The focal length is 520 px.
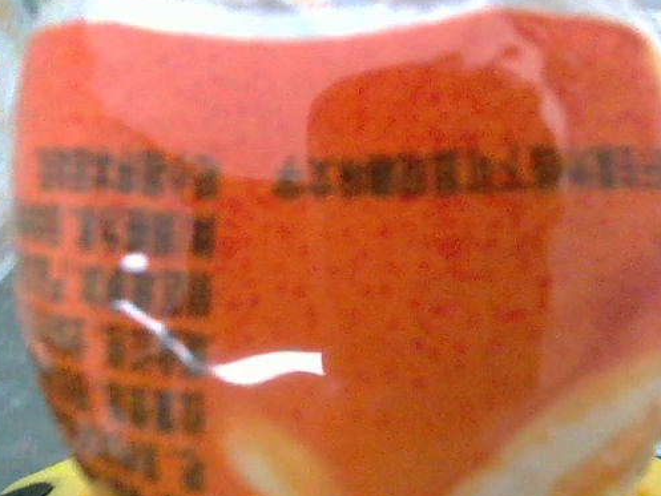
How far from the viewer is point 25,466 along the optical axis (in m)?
0.500

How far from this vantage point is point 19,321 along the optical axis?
1.970 ft

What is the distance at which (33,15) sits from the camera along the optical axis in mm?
655

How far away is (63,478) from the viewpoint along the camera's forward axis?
0.222ft
